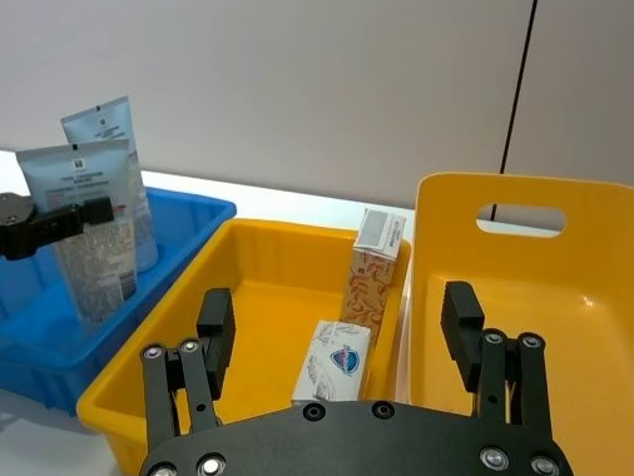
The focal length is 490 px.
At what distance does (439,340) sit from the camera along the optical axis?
43.6cm

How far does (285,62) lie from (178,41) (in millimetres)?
136

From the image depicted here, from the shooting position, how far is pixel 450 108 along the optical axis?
0.547 m

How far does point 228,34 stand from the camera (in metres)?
0.569

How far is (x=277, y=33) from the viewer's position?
552 mm

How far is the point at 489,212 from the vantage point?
0.602 metres

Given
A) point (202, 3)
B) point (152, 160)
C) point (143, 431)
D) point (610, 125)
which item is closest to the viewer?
point (143, 431)

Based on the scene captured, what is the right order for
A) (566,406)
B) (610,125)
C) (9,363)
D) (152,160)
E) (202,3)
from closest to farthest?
1. (9,363)
2. (566,406)
3. (610,125)
4. (202,3)
5. (152,160)

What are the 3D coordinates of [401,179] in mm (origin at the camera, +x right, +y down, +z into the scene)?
(106, -73, 616)

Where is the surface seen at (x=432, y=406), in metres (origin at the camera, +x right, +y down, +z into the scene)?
(0.090, 0.130, 0.377)

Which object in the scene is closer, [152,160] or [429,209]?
[429,209]

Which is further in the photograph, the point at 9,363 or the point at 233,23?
the point at 233,23

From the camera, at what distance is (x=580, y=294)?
1.563 feet

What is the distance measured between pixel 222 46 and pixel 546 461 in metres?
0.569

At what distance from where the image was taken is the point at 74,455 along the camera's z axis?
1.140 ft

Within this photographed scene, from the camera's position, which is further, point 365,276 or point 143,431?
point 365,276

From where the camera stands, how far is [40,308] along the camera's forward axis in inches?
18.57

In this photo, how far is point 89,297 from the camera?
1.310 ft

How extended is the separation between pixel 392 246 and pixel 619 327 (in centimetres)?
23.8

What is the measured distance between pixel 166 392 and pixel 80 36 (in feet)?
2.050

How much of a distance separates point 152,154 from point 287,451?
65.3 centimetres

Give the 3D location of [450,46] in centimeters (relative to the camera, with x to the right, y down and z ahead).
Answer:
(13.9, -19.8, 51.0)

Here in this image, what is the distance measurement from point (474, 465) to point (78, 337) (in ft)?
1.375
